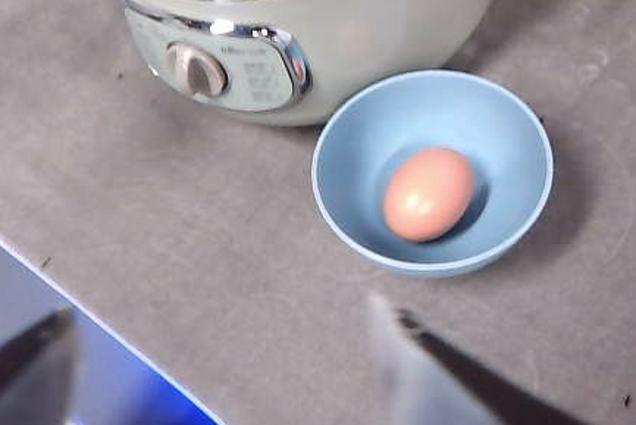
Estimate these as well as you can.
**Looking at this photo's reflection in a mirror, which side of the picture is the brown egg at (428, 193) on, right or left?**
Left

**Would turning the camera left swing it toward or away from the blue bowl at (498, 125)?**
Away from

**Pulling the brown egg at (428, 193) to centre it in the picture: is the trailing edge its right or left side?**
Right

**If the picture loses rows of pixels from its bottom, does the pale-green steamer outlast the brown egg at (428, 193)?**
Yes

